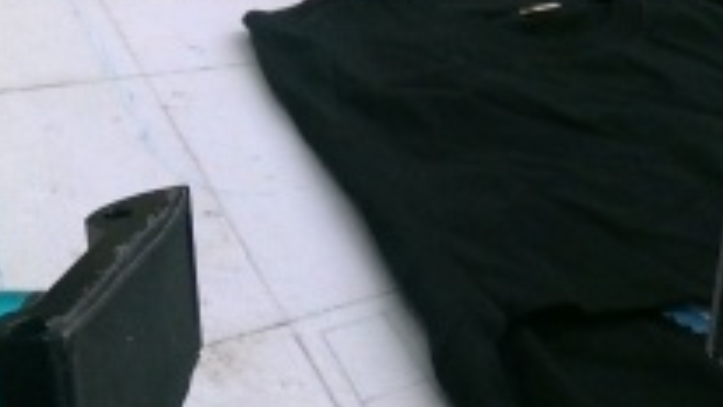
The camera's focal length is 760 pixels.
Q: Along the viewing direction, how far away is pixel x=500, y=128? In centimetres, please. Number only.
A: 28.4
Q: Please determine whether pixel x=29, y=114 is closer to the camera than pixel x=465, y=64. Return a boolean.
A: true
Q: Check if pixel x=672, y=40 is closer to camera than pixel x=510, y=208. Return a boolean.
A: false
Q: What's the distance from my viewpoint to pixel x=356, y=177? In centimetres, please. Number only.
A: 24.6
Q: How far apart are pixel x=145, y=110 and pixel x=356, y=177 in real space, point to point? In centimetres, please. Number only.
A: 8.0
